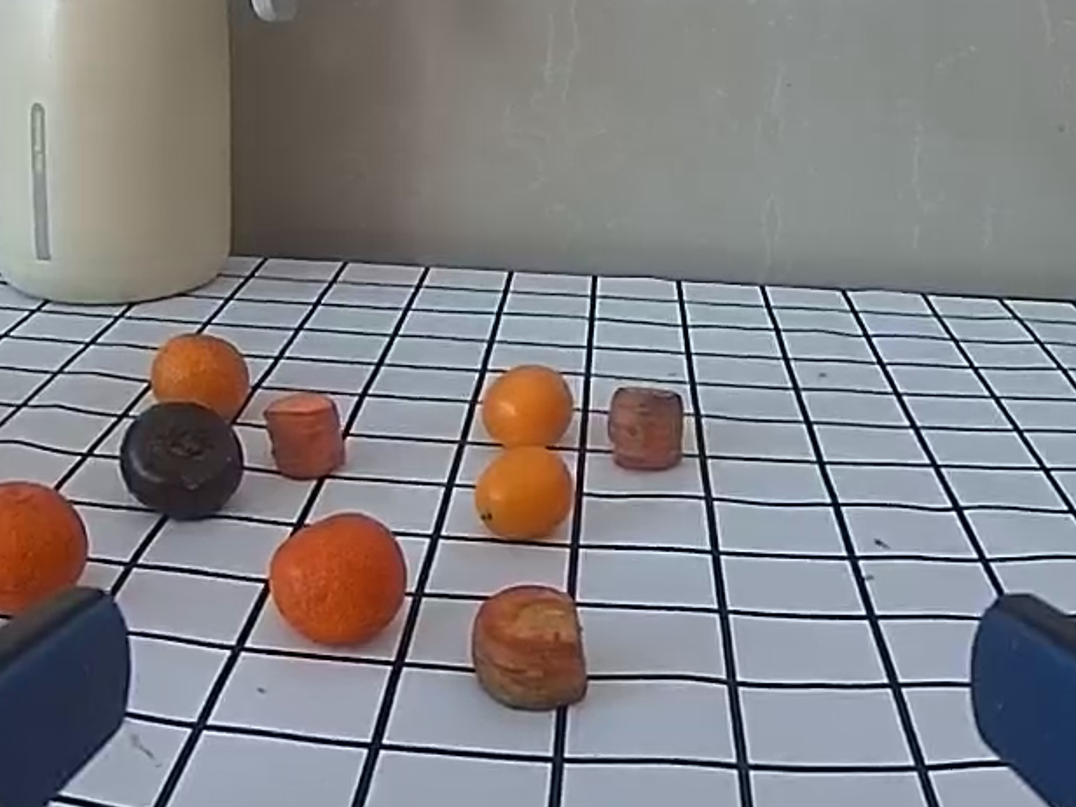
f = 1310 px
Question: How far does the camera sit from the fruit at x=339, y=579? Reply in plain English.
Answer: It's roughly 13.9 inches from the lens.

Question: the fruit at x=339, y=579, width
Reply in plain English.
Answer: Around 1.5 inches, I'd say.

